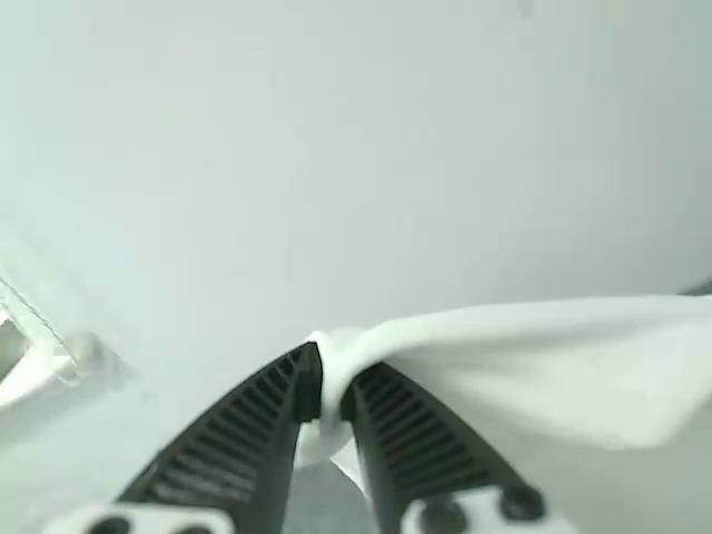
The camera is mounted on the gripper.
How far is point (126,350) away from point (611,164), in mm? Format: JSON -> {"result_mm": 515}
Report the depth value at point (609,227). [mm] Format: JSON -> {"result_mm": 543}
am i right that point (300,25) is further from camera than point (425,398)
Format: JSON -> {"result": true}
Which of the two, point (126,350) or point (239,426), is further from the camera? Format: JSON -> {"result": "point (126,350)"}
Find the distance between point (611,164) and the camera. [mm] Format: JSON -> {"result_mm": 515}
